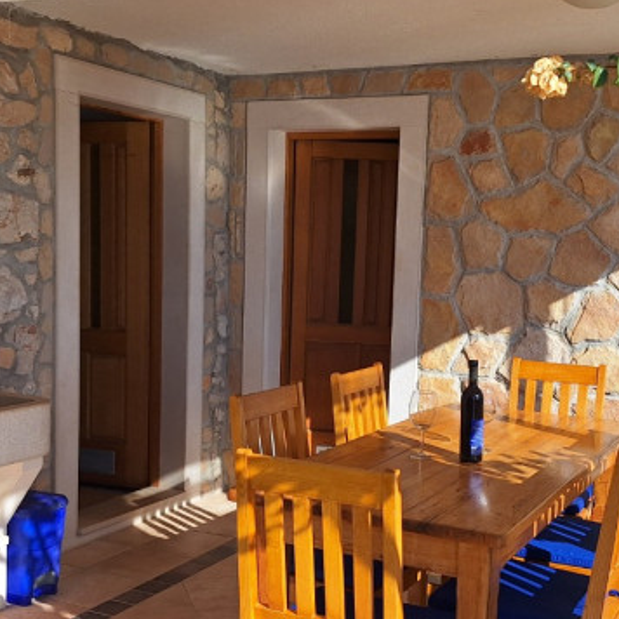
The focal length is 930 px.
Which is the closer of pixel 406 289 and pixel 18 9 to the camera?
pixel 18 9

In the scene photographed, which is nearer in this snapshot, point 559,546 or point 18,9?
point 559,546

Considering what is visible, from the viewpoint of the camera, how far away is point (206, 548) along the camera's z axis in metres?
4.35

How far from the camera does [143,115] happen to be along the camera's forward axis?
4.77m

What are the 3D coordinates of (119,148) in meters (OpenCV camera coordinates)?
(-1.01, -0.86, 5.08)

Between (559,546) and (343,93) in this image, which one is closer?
(559,546)

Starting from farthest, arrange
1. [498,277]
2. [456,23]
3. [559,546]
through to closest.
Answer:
[498,277]
[456,23]
[559,546]

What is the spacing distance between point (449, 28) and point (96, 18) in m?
1.47

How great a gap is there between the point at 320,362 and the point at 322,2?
225cm

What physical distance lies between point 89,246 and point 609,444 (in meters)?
3.22

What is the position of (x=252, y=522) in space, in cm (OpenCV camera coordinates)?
(-13, 48, 210)

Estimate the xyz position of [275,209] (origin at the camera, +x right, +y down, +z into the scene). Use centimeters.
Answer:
(-18, -54, 510)

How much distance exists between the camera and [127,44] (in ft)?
14.6

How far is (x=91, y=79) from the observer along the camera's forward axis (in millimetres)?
4210

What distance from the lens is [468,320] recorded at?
4.53 m

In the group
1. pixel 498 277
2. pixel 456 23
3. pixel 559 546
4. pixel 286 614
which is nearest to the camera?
pixel 286 614

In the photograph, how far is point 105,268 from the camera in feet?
17.1

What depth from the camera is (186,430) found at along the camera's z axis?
5.02 metres

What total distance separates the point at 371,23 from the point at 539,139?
1032mm

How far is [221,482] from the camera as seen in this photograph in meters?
5.30

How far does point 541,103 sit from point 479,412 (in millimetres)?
2038

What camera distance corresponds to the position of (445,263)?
4574 millimetres

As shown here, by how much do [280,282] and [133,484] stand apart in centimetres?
136
